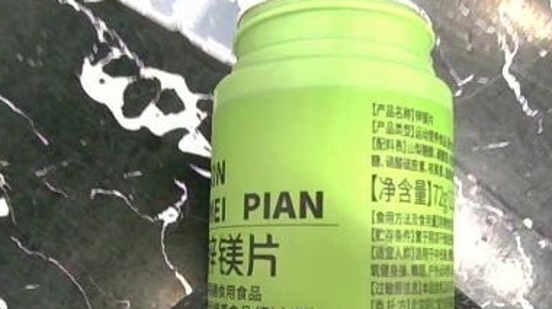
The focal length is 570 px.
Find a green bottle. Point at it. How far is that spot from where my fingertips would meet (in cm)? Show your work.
Where the fingertips would meet: at (330, 292), depth ≈ 14.9 cm
Green bottle: at (333, 195), depth ≈ 9.4 cm
Forward = object depth - fingertip depth = 9.4 - 14.9 = -5.5 cm
Right of the fingertips ≈ 0.1 cm
Down from the fingertips ≈ -2.3 cm
Straight-line distance = √(forward² + right² + down²) = √((-5.5)² + 0.1² + (-2.3)²) = 6.0 cm
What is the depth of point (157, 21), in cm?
19.7
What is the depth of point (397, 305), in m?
0.096
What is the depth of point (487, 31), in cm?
21.3
